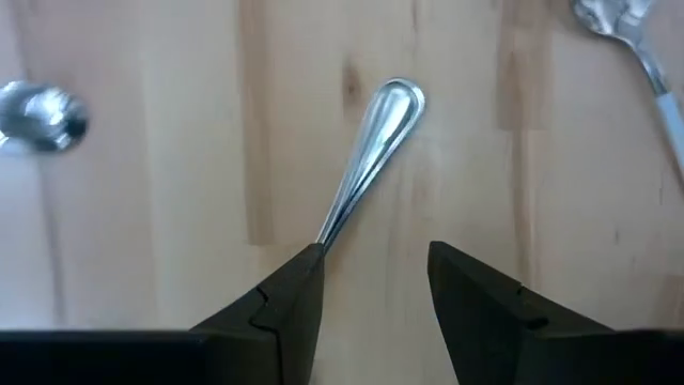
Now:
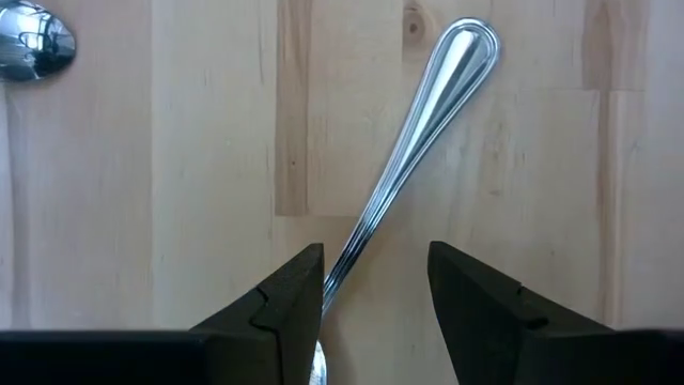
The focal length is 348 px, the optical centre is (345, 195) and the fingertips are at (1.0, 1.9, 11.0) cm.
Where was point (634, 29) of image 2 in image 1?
[540, 82]
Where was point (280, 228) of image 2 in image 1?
[253, 255]
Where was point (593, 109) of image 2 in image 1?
[507, 147]
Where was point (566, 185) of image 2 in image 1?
[486, 212]
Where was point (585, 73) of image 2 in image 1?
[498, 118]
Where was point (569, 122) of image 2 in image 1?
[486, 159]
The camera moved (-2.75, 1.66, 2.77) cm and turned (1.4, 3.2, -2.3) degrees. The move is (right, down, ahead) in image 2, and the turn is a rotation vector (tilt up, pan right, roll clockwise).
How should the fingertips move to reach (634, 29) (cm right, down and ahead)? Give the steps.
Same point in image 1: (540, 82)
Lens distortion: small
Corrected for the turn = (540, 82) rotated by (-1.4, -3.2, 2.3) degrees = (518, 102)
Shift in x = 518 - 634 = -116 px
Pixels from centre = 518 - 345 = 173 px
Depth = (focal length * move right - pixels from centre * move ahead) / shift = (348 * (-2.75) - 173 * 2.77) / (-116) = (-957 - 479.21) / (-116) = -1436.21 / (-116) = 12.4 cm
Right of the camera ~ 10.5 cm
Down from the camera ~ -6.0 cm
Offset = (right, down, depth) - fingertips = (10.5, -6.0, 12.4) - (1.0, 1.9, 11.0) = (9.5, -7.9, 1.4) cm
Between the fingers? no
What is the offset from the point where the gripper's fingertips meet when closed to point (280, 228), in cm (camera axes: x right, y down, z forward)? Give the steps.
Same point in image 1: (253, 255)
Lens distortion: small
Corrected for the turn = (253, 255) rotated by (-1.4, -3.2, 2.3) degrees = (229, 261)
Shift in x = 229 - 280 = -51 px
Pixels from centre = 229 - 345 = -116 px
Depth = (focal length * move right - pixels from centre * move ahead) / shift = (348 * (-2.75) - (-116) * 2.77) / (-51) = (-957 - (-321.32)) / (-51) = -635.68 / (-51) = 12.5 cm
Right of the camera = (x - centre x) * depth / focal length = (280 - 345) * 12.5 / 348 = -2.3 cm
Down from the camera = (y - centre y) * depth / focal length = (228 - 195) * 12.5 / 348 = 1.2 cm
Offset = (right, down, depth) - fingertips = (-2.3, 1.2, 12.5) - (1.0, 1.9, 11.0) = (-3.3, -0.7, 1.5) cm
Between the fingers? no
